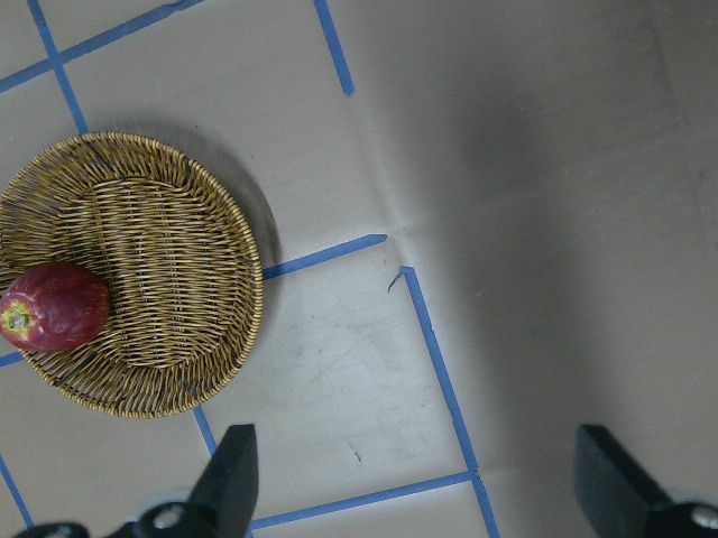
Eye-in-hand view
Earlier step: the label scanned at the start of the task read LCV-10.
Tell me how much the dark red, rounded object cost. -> Can't tell its price from the photo
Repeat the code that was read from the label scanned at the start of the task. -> LCV-10
how far point (316, 389) from point (276, 47)
I need it in inches. -> about 11.9 inches
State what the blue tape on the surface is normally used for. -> Masking or marking out areas
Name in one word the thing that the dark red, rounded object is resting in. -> Basket
